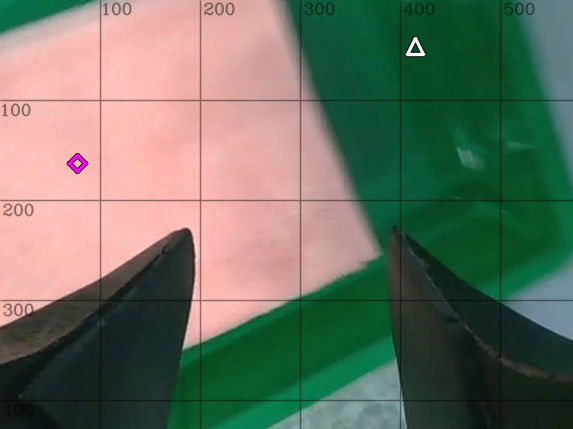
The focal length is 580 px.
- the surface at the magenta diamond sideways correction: left 9 cm
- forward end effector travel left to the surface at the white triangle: 14 cm
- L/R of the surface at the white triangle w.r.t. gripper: right
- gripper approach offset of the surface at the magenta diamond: 7 cm
